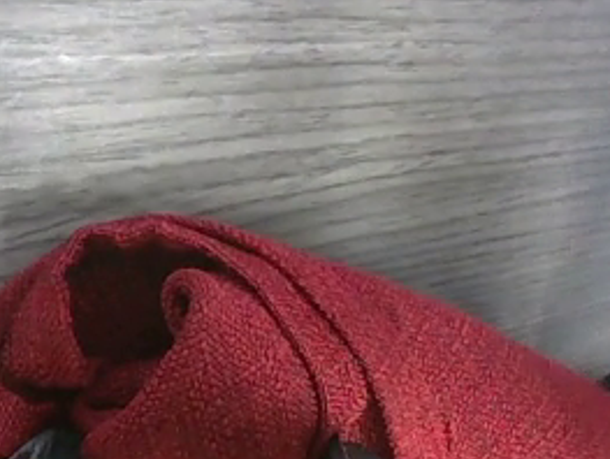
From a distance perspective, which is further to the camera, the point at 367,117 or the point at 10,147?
the point at 367,117

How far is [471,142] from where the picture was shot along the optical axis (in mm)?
194

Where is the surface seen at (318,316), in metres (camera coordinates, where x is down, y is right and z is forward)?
(0.014, 0.002, 0.141)

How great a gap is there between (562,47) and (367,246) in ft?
0.206

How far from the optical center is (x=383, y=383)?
0.143m

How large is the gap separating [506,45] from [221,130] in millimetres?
69

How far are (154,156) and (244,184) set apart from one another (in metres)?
0.019

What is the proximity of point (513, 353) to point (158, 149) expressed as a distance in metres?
0.075

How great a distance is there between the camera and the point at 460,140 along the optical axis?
192mm

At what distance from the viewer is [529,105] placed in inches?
7.96

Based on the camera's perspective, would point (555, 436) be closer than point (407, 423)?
No

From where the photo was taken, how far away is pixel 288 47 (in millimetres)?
161

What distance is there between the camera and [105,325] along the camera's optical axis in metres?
0.140

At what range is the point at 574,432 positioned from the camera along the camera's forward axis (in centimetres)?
17.2

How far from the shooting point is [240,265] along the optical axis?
0.451 feet

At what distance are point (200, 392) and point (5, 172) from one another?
44mm

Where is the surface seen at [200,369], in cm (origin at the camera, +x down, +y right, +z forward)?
(2.0, -1.5, 12.9)

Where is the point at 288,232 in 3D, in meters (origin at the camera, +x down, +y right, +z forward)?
(0.001, -0.003, 0.170)

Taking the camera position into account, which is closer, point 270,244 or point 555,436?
point 270,244

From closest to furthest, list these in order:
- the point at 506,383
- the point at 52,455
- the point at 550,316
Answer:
the point at 52,455 → the point at 506,383 → the point at 550,316

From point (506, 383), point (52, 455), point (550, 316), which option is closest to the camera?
point (52, 455)

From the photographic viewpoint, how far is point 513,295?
215 mm

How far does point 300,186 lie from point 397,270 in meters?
0.033
